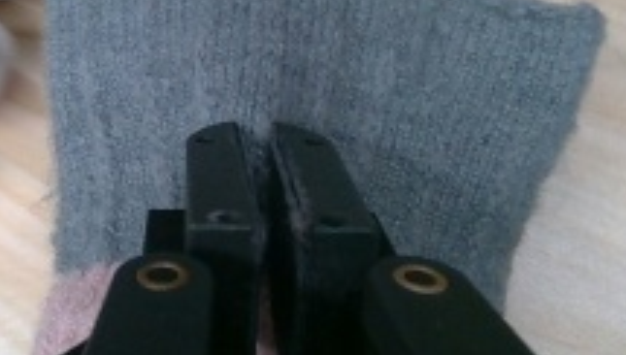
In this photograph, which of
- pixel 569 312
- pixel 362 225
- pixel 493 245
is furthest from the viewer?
pixel 569 312

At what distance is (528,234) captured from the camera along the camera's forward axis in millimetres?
146

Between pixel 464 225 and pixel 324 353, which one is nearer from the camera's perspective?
pixel 324 353

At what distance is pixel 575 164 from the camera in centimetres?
15.0

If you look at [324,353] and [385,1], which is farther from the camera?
[385,1]

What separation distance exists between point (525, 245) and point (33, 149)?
0.369 ft

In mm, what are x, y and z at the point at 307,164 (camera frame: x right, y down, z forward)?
(-1, -2, 92)

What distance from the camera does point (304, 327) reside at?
0.08m

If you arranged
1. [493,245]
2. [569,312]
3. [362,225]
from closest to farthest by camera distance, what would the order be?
[362,225] → [493,245] → [569,312]

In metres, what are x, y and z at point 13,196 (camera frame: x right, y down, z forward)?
(-0.071, 0.005, 0.142)

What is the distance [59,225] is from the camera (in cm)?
11.9

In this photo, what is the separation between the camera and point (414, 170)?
0.395ft

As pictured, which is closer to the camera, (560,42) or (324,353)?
(324,353)

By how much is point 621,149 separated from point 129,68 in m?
0.11

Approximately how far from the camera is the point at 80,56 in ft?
0.39

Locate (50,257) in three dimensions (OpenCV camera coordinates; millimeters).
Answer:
(-60, 19, 140)

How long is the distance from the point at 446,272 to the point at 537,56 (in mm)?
60

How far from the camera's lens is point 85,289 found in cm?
11.3

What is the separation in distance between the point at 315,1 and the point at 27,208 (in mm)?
82

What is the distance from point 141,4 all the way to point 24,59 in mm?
52

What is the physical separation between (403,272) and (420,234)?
0.147ft

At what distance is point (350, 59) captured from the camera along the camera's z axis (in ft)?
0.40

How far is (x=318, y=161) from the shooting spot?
0.09 meters
